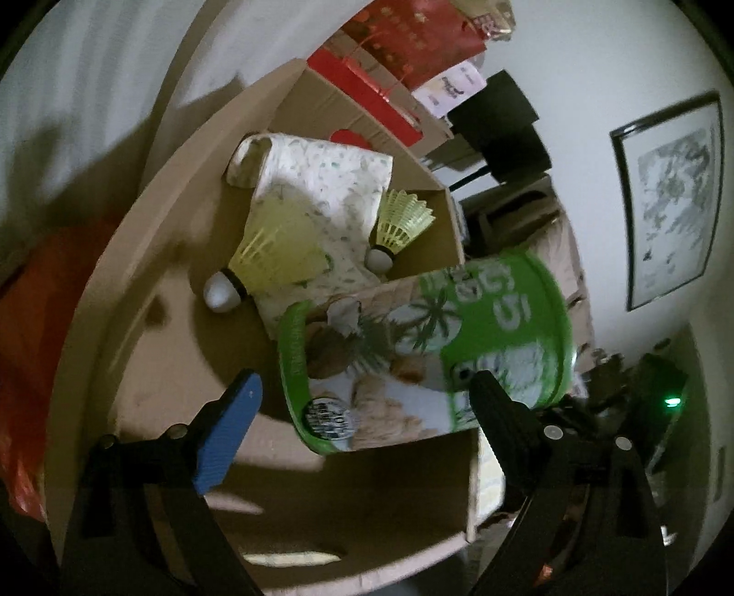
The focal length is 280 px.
depth of pixel (558, 500)	4 cm.
depth of the open cardboard box at (137, 256)	7 cm.
depth of the green tin at (427, 348)	11 cm.
depth of the folded speckled cloth at (330, 179)	26 cm.
depth of pixel (488, 136)	64 cm.
